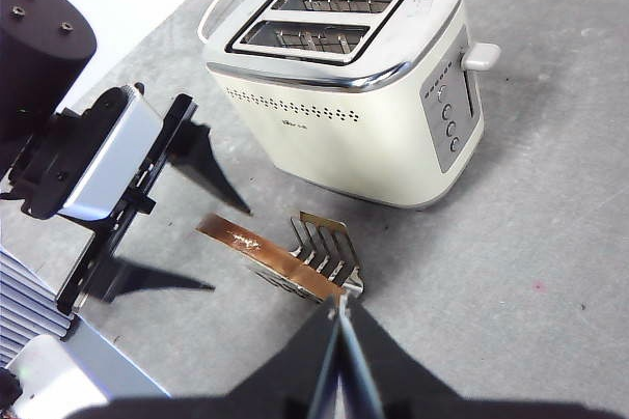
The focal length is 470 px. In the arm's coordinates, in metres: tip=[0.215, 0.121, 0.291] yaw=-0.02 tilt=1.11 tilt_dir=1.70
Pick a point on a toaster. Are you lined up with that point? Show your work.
Toaster: pixel (354, 84)
Where the gripper would land if lowered vertically: below the picture
Offset right in the picture ~ -0.016 m
Offset up in the picture ~ 0.253 m
Picture right, in the arm's axes = (cos(yaw), sin(yaw)) = (cos(-0.02), sin(-0.02)) = (1.000, -0.020)
Picture up, in the arm's axes = (-sin(yaw), cos(yaw)) = (0.020, 1.000)
Move = offset right * picture right + offset up * picture up = -0.016 * (1.000, -0.020) + 0.253 * (0.020, 1.000) = (-0.011, 0.253) m
Target = tip + move = (0.215, 0.121) + (-0.011, 0.253) = (0.204, 0.374) m
Distance to move = sqrt((-0.011)**2 + 0.253**2) = 0.253 m
Lined up (within 0.02 m)? 0.253 >= 0.02, so no
